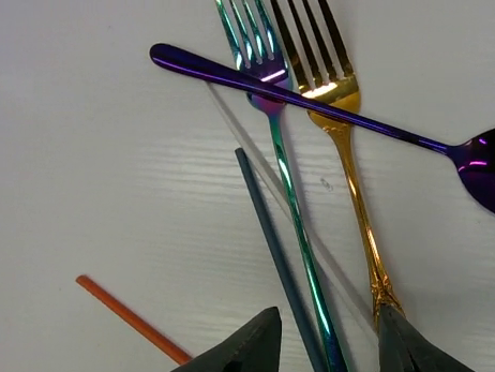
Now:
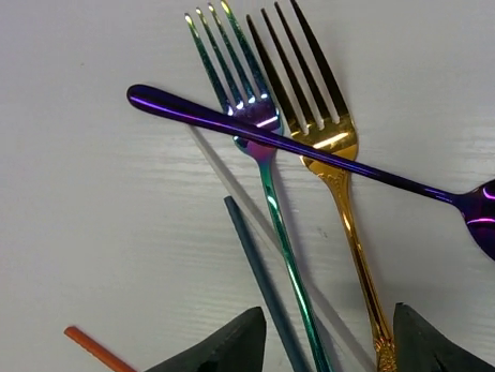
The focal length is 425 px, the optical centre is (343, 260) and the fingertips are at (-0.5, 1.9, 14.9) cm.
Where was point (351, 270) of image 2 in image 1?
[352, 218]
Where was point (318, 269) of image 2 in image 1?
[320, 216]
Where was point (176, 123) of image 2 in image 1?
[193, 81]
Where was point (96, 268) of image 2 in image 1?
[111, 219]
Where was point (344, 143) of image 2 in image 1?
[348, 97]
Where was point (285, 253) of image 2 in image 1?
[290, 201]
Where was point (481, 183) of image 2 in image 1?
[473, 136]
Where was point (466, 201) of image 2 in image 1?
[459, 151]
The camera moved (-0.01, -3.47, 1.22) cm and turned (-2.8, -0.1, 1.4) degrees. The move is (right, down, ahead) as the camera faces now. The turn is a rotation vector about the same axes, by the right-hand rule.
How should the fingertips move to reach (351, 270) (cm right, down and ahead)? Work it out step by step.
Match in image 1: (352, 218)
Lens distortion: small
Without the rotation = (352, 218) rotated by (2.8, 0.1, -1.4) degrees = (352, 197)
Disparity in y = 197 - 270 = -73 px
Pixels from centre = 197 - 260 = -63 px
Depth = (focal length × move down - pixels from centre × move ahead) / disparity = (425 × (-3.47) - (-63) × 1.22) / (-73) = (-1474.75 - (-76.86)) / (-73) = -1397.89 / (-73) = 19.1 cm
Right of the camera = (x - centre x) × depth / focal length = (351 - 343) × 19.1 / 425 = 0.4 cm
Down from the camera = (y - centre y) × depth / focal length = (270 - 260) × 19.1 / 425 = 0.4 cm
From the fingertips = (right, down, depth) - fingertips = (0.4, 0.4, 19.1) - (-0.5, 1.9, 14.9) = (0.9, -1.5, 4.2) cm
Would closing now pinch that exact spot? no
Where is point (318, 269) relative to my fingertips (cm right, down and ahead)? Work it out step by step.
Match in image 1: (320, 216)
Lens distortion: small
Without the rotation = (320, 216) rotated by (2.8, 0.1, -1.4) degrees = (319, 195)
Disparity in y = 195 - 269 = -74 px
Pixels from centre = 195 - 260 = -65 px
Depth = (focal length × move down - pixels from centre × move ahead) / disparity = (425 × (-3.47) - (-65) × 1.22) / (-74) = (-1474.75 - (-79.3)) / (-74) = -1395.45 / (-74) = 18.9 cm
Right of the camera = (x - centre x) × depth / focal length = (318 - 343) × 18.9 / 425 = -1.1 cm
Down from the camera = (y - centre y) × depth / focal length = (269 - 260) × 18.9 / 425 = 0.4 cm
From the fingertips = (right, down, depth) - fingertips = (-1.1, 0.4, 18.9) - (-0.5, 1.9, 14.9) = (-0.6, -1.5, 4.0) cm
Would closing now pinch that exact spot? no
